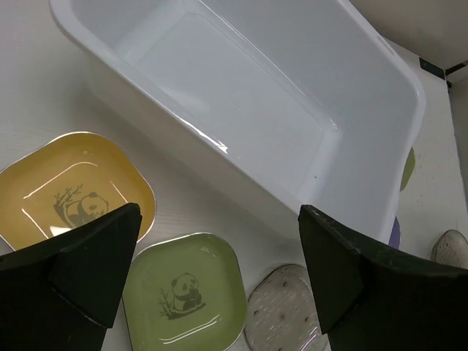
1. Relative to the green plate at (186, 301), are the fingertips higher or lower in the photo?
higher
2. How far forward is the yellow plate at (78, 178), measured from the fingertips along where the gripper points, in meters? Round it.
about 0.13 meters
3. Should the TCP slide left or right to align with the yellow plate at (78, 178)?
left
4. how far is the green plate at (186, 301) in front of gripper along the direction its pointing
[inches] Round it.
about 1 inch
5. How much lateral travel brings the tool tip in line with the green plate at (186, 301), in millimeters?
left by 48 millimeters
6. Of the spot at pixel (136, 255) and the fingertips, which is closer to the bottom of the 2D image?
the spot at pixel (136, 255)
